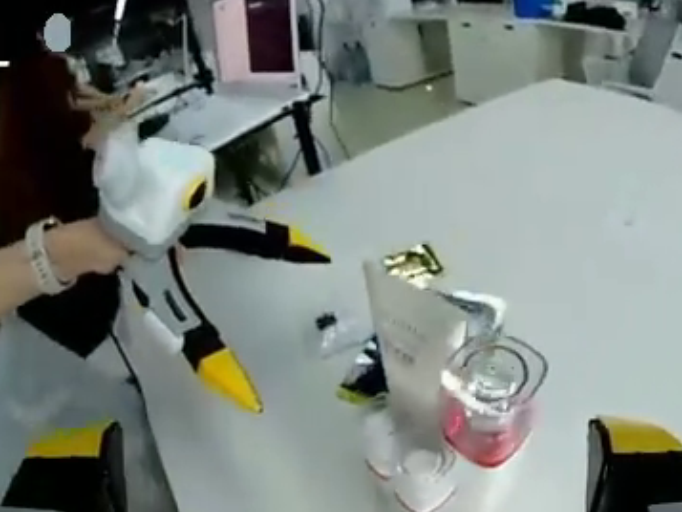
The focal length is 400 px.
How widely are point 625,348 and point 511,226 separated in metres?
0.228

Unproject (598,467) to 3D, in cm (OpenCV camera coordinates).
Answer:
(6.3, 5.3, 7.5)

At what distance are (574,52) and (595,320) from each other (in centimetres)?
262.4

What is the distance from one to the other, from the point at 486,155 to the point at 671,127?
0.473 metres

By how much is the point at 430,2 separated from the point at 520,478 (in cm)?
423.6

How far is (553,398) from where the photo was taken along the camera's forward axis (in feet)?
0.956

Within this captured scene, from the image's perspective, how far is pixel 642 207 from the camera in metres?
0.450

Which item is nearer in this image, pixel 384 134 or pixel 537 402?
pixel 537 402

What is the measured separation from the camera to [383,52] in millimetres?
3367

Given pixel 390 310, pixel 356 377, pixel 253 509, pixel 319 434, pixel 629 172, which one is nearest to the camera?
pixel 390 310

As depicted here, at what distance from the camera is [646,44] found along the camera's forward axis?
55.75 inches

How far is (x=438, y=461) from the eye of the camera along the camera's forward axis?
0.168 m

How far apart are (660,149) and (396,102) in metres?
2.908

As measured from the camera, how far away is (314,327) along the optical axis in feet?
1.403

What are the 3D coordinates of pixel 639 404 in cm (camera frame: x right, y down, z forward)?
(24.9, 12.7, 25.6)

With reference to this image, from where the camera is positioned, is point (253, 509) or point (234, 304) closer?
point (253, 509)

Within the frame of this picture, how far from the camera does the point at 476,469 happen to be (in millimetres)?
182

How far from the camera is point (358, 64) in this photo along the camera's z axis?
3.813 metres

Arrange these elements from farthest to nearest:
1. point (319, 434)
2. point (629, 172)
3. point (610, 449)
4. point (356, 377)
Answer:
point (629, 172)
point (356, 377)
point (319, 434)
point (610, 449)

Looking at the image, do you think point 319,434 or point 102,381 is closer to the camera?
point 319,434

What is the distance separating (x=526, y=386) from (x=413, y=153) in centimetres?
63.0

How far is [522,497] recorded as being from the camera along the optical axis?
0.768ft

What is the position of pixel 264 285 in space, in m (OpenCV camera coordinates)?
(-0.097, 0.038, 0.505)
